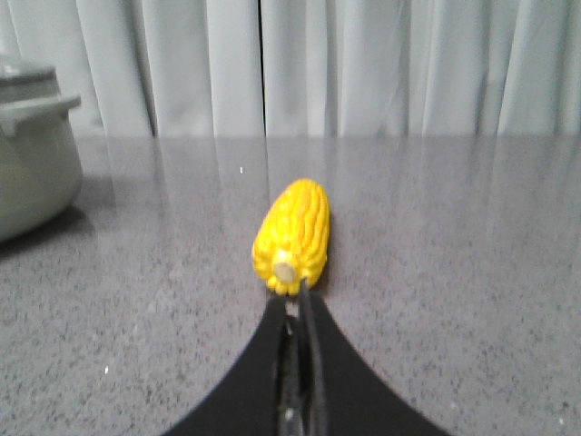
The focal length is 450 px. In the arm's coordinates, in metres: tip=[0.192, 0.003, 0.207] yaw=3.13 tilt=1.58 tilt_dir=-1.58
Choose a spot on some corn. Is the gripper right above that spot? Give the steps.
Corn: at (289, 249)
Spot straight below the gripper: below the picture
Gap right in the picture ≈ -0.007 m
Gap up in the picture ≈ 0.161 m
Picture right, in the arm's axes = (cos(yaw), sin(yaw)) = (cos(3.13), sin(3.13)) = (-1.000, 0.012)
Picture up, in the arm's axes = (-sin(yaw), cos(yaw)) = (-0.012, -1.000)
Move = gap right × picture right + gap up × picture up = -0.007 × (-1.000, 0.012) + 0.161 × (-0.012, -1.000) = (0.005, -0.161) m
Goal = tip + move = (0.192, 0.003) + (0.005, -0.161) = (0.197, -0.158) m
Length of the move = √(0.005² + (-0.161)²) = 0.161 m
Lined up (within 0.02 m)? 0.161 ≥ 0.02, so no
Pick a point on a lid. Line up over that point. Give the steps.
Lid: at (29, 73)
Spot straight below the gripper: below the picture
Gap right in the picture ≈ -0.217 m
Gap up in the picture ≈ 0.290 m
Picture right, in the arm's axes = (cos(yaw), sin(yaw)) = (cos(3.13), sin(3.13)) = (-1.000, 0.012)
Picture up, in the arm's axes = (-sin(yaw), cos(yaw)) = (-0.012, -1.000)
Move = gap right × picture right + gap up × picture up = -0.217 × (-1.000, 0.012) + 0.290 × (-0.012, -1.000) = (0.214, -0.293) m
Goal = tip + move = (0.192, 0.003) + (0.214, -0.293) = (0.406, -0.290) m
Length of the move = √(0.214² + (-0.293)²) = 0.363 m
Already lined up (within 0.02 m)? 0.363 ≥ 0.02, so no
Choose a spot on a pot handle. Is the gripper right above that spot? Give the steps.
Pot handle: at (14, 113)
Spot straight below the gripper: below the picture
Gap right in the picture ≈ -0.211 m
Gap up in the picture ≈ 0.247 m
Picture right, in the arm's axes = (cos(yaw), sin(yaw)) = (cos(3.13), sin(3.13)) = (-1.000, 0.012)
Picture up, in the arm's axes = (-sin(yaw), cos(yaw)) = (-0.012, -1.000)
Move = gap right × picture right + gap up × picture up = -0.211 × (-1.000, 0.012) + 0.247 × (-0.012, -1.000) = (0.208, -0.250) m
Goal = tip + move = (0.192, 0.003) + (0.208, -0.250) = (0.400, -0.247) m
Length of the move = √(0.208² + (-0.250)²) = 0.325 m
Lined up (within 0.02 m)? 0.325 ≥ 0.02, so no
